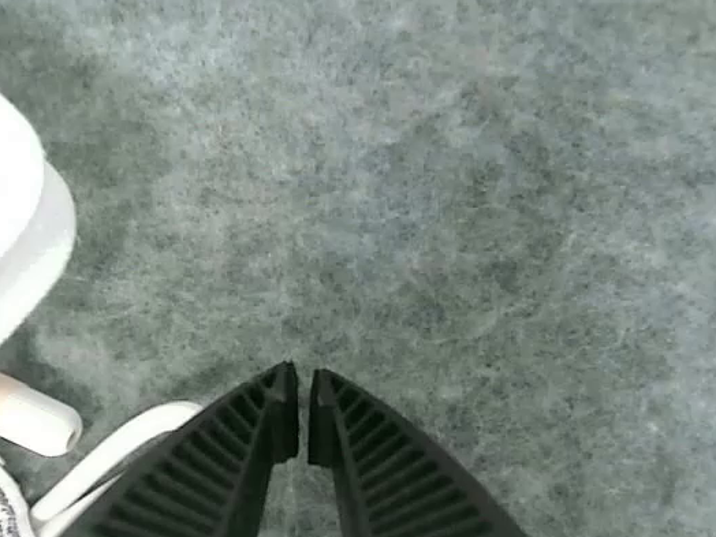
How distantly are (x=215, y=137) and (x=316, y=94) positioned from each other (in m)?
0.027

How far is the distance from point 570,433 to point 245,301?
81 millimetres

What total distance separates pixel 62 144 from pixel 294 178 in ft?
0.189

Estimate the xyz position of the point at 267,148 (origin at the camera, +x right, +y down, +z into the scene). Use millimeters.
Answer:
(-22, -30, 152)

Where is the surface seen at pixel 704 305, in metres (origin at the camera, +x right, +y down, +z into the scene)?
(0.080, 0.009, 0.145)

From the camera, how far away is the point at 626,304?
0.476ft

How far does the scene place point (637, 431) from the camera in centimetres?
14.0

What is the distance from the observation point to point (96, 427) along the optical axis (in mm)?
140

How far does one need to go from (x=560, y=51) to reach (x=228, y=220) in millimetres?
93

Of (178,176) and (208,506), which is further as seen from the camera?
(178,176)

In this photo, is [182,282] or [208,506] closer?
[208,506]

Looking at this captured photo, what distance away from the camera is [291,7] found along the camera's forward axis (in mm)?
159

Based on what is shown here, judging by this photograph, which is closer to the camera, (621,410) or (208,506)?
(208,506)

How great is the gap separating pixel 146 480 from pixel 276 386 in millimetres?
32

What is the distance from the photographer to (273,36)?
157mm

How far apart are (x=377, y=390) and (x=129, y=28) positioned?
11.0 centimetres

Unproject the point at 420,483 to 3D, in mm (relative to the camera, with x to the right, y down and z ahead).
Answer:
(10, 34, 97)

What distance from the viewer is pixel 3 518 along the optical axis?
13.3 centimetres

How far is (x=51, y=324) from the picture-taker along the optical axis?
144mm

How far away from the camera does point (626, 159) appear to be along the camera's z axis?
0.497 ft

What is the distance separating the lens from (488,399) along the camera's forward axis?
0.462 feet
